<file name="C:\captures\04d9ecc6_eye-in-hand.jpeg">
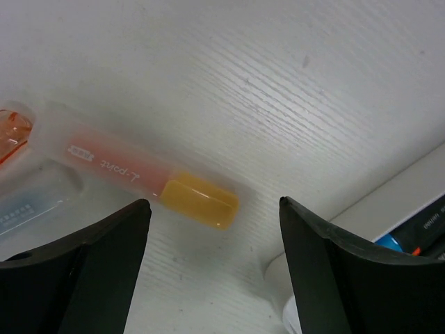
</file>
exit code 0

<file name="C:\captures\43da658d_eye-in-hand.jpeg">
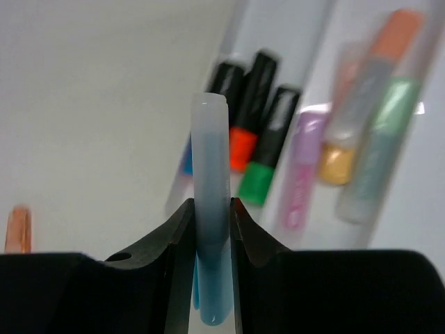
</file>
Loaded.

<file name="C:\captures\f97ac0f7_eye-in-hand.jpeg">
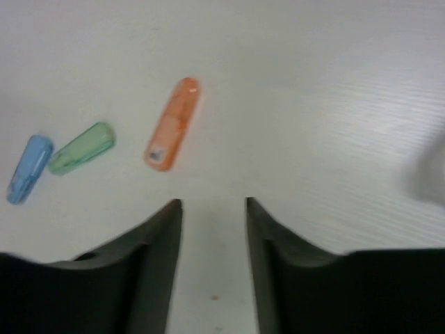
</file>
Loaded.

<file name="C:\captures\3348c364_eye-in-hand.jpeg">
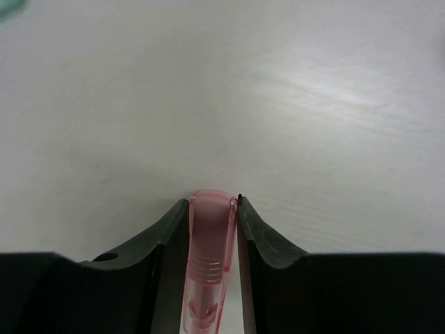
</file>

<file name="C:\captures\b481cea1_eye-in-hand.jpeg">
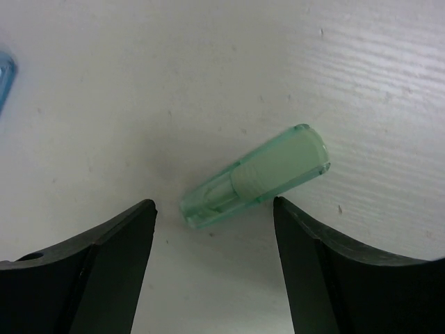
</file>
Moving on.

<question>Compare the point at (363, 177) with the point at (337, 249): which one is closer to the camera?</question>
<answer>The point at (337, 249)</answer>
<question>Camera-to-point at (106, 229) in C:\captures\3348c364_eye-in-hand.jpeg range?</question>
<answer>16.6 cm</answer>
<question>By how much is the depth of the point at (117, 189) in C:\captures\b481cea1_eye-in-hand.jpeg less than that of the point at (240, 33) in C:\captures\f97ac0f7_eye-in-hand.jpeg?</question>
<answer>6.5 cm</answer>
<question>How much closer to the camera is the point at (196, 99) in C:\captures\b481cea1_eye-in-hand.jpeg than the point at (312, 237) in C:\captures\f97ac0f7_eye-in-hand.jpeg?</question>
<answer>6.1 cm</answer>
